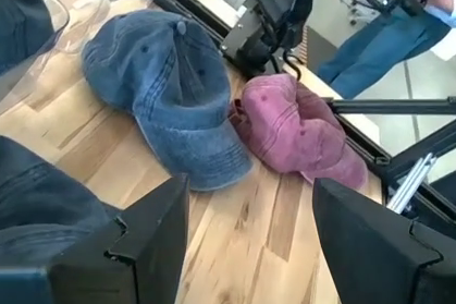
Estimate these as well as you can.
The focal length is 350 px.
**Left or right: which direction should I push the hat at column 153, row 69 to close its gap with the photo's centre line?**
Right.

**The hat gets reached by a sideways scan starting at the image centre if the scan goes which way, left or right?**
Left.

